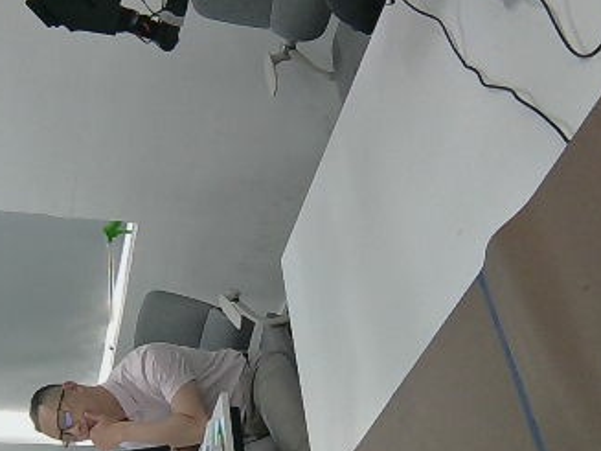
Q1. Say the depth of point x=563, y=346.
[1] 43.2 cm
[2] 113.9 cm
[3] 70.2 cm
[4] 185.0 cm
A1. [3]

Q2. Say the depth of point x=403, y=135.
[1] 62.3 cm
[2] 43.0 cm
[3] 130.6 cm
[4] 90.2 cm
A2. [3]

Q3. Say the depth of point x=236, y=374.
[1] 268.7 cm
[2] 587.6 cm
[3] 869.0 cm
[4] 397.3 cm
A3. [1]

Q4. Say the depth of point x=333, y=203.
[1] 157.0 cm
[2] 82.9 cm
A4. [1]

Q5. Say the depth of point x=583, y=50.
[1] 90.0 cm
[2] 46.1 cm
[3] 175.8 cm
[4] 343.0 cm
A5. [1]

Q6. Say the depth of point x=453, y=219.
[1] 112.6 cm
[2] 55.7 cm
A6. [1]

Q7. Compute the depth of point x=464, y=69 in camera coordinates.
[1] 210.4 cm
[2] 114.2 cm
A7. [2]

